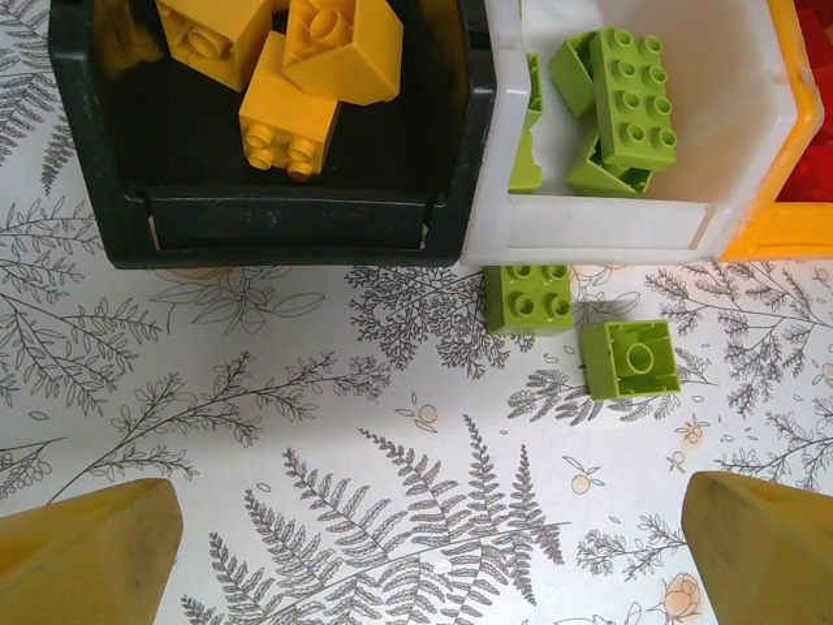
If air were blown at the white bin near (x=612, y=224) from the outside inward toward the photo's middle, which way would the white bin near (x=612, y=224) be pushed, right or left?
Left
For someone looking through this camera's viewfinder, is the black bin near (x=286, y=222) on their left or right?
Left
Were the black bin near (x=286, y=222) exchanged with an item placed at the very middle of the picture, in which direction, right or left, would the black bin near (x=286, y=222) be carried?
Right
